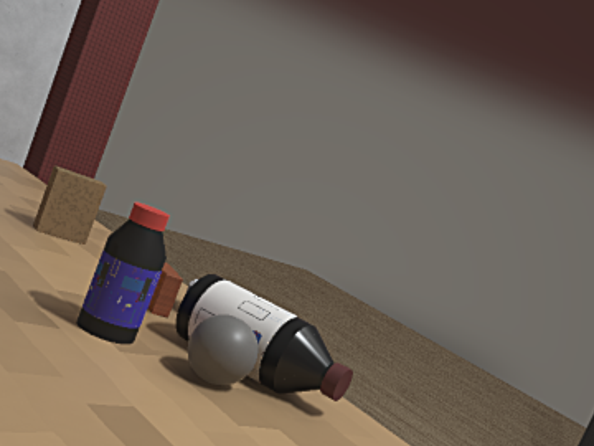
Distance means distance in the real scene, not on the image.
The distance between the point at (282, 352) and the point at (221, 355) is 0.064 m.
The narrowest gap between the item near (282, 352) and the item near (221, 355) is 0.007 m.
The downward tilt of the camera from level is 4 degrees.
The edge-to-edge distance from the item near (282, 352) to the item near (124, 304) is 0.039 m.
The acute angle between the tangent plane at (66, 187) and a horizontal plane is 90 degrees.
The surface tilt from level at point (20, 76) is 90 degrees.
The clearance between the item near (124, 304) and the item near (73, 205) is 0.294 m.
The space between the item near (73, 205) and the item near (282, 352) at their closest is 0.276 m.
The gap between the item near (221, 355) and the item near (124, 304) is 0.045 m.
